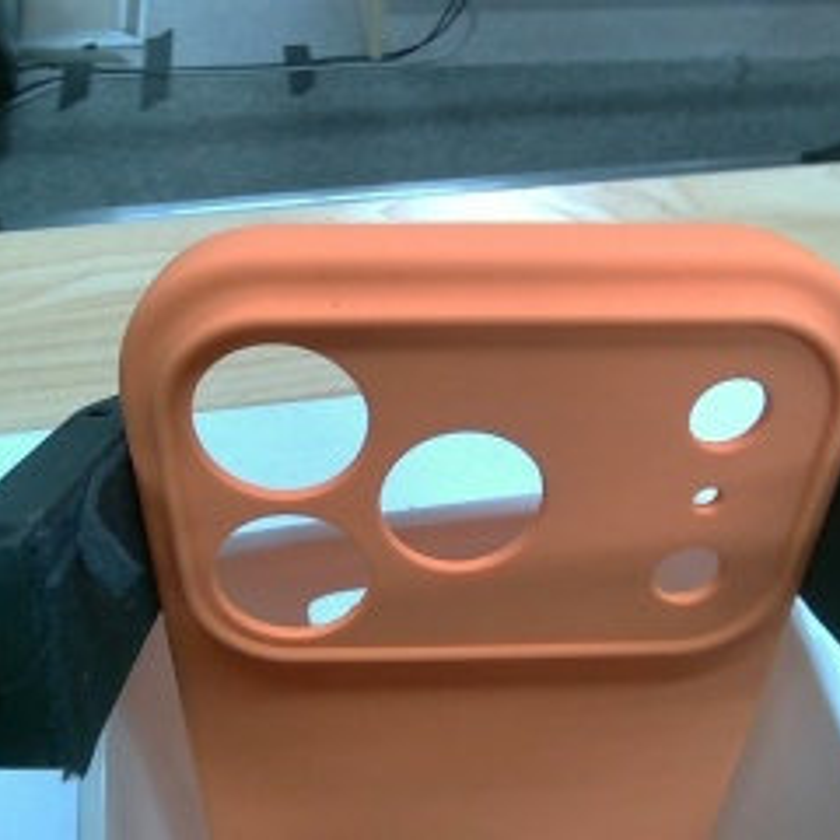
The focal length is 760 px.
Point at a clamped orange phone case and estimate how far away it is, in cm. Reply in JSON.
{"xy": [526, 691], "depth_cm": 8.6}
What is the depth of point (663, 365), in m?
0.067
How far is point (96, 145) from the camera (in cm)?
123.0
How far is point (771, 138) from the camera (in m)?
1.329
